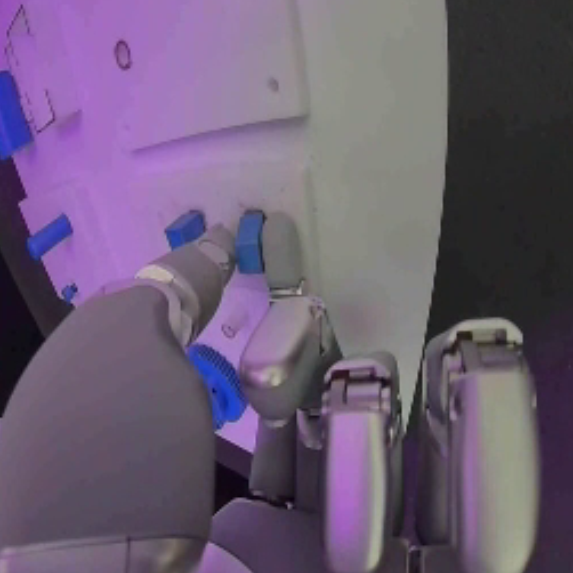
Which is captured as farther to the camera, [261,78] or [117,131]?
[117,131]

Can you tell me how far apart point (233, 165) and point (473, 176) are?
100 mm

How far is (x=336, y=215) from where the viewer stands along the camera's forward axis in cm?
13.4

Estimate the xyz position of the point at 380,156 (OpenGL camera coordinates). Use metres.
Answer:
(0.036, 0.040, -0.114)

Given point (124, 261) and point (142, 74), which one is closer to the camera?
point (142, 74)

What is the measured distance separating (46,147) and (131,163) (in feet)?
0.364

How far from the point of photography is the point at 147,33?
0.118 metres

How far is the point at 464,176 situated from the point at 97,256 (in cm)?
25.0

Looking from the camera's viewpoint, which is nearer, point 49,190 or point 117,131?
point 117,131

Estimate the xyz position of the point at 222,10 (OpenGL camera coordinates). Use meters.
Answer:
(-0.022, 0.087, -0.103)

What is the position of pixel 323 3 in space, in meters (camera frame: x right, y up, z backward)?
(0.015, 0.080, -0.094)

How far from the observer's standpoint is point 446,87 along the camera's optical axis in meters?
0.094

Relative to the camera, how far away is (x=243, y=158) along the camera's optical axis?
138 millimetres

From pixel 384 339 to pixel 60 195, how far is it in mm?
250

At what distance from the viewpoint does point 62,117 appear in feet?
0.511

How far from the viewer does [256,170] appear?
0.438 feet

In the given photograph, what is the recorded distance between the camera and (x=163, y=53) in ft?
0.394

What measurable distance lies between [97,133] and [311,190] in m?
0.144

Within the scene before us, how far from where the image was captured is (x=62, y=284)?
28.6cm

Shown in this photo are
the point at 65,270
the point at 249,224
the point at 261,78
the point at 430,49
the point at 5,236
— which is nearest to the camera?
the point at 430,49

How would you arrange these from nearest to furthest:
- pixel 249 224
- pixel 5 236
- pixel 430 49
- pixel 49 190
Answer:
pixel 430 49 < pixel 249 224 < pixel 49 190 < pixel 5 236

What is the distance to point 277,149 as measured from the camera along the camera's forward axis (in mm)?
130
